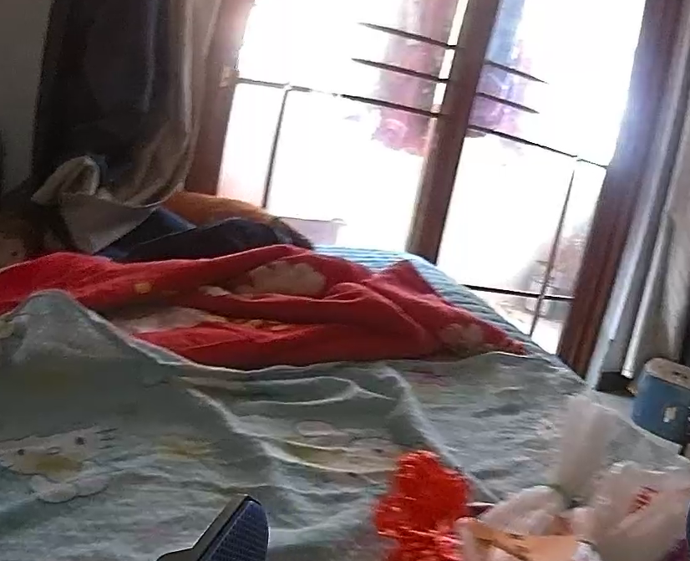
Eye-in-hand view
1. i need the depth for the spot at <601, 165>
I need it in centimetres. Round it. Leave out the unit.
194
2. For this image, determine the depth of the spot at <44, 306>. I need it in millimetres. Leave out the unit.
395
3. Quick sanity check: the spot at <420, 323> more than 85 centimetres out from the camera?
No.
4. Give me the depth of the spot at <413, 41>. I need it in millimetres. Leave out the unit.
1656
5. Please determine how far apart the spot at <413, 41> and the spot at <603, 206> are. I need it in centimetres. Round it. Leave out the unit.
104
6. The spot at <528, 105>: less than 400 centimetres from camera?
Yes.
